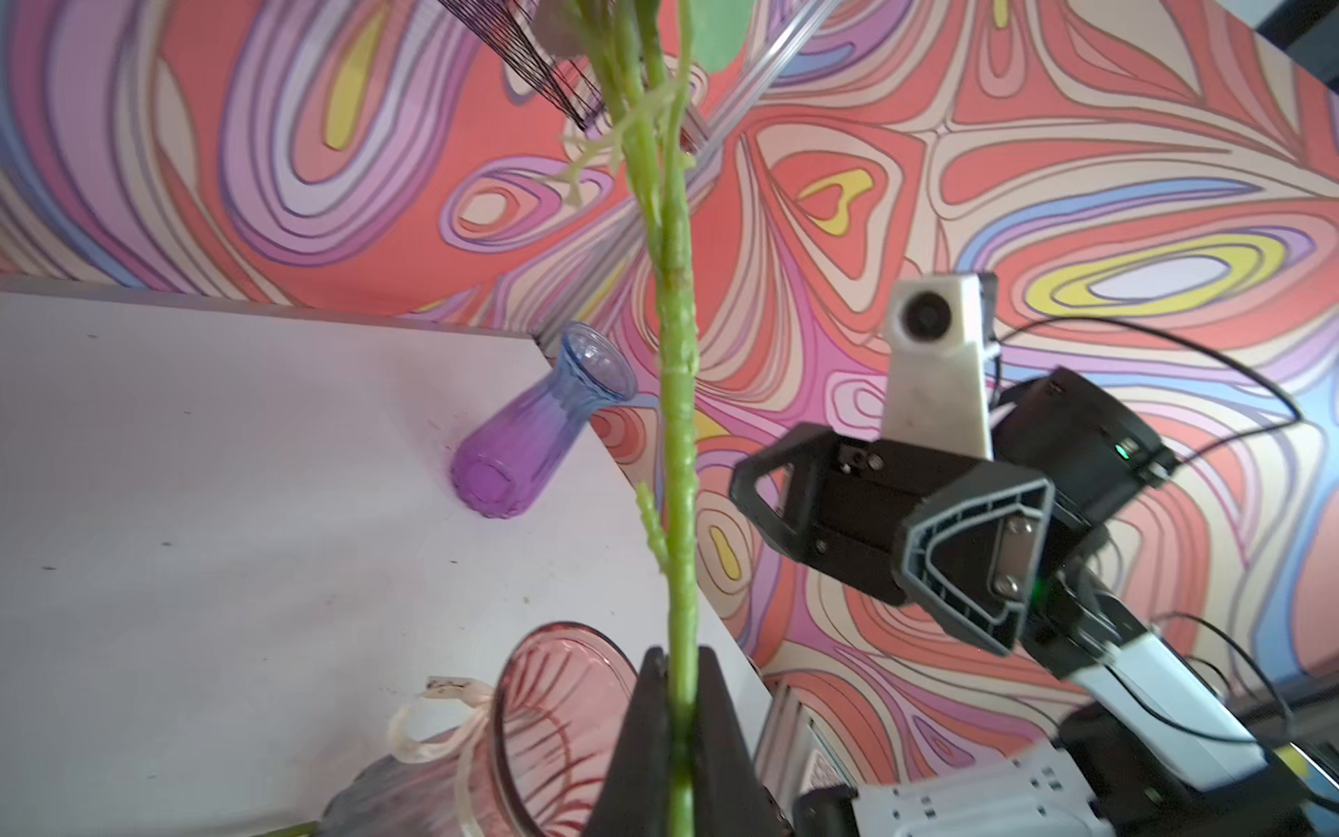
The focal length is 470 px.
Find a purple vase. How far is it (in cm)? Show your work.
Location: (504, 463)
Edge pixels: (470, 506), (612, 345)
Size in pixels = sqrt((612 - 470)^2 + (506 - 345)^2) = 215 px
Actual size: about 23.4 cm
Depth = focal length * actual size / size in pixels = 470 * 23.4 / 215 = 51.2 cm
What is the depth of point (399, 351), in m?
0.606
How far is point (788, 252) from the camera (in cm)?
74.3
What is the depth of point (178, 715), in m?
0.282
